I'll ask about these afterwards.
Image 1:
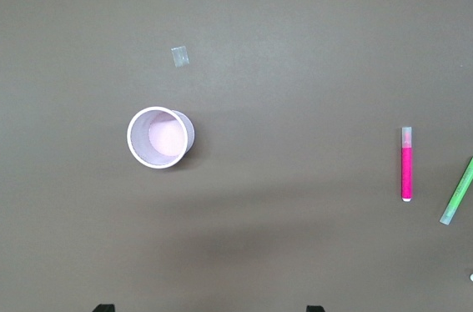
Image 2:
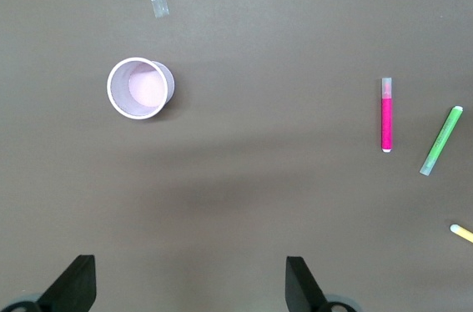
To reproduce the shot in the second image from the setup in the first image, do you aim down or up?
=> down
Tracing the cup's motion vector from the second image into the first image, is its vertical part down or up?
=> down
